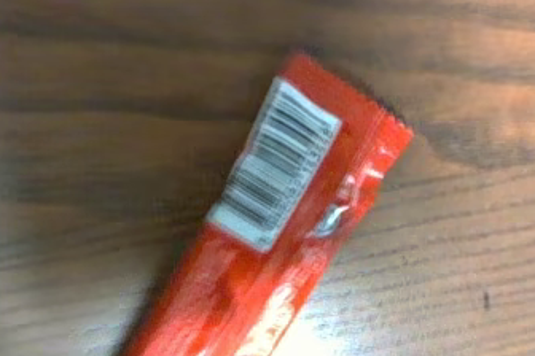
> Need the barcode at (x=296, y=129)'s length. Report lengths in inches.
approx. 1.3 inches
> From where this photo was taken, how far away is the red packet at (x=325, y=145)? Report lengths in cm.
approx. 10.9 centimetres
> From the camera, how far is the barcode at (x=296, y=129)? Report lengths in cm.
approx. 10.8 centimetres
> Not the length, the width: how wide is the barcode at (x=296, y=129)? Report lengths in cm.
approx. 1.5 centimetres
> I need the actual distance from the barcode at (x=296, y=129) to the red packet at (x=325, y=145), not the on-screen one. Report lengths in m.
approx. 0.007 metres
